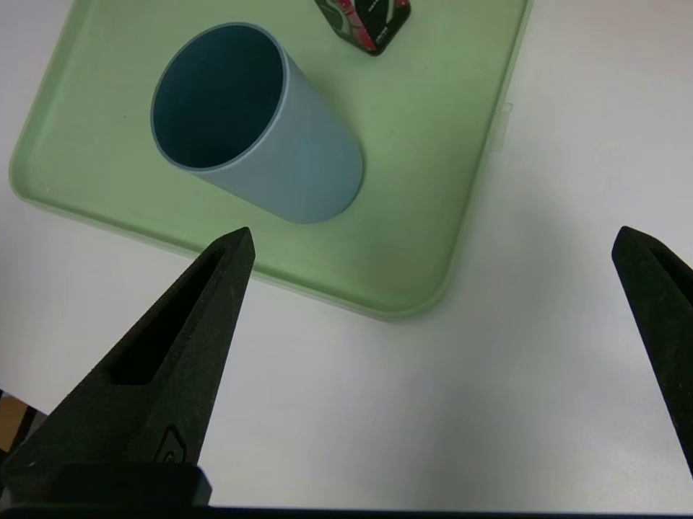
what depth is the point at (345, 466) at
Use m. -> 0.264 metres.
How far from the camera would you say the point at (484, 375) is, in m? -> 0.244 metres.
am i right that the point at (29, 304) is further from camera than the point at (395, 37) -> Yes.
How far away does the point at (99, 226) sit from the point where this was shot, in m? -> 0.372 metres.
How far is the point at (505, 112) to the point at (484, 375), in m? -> 0.152 metres.
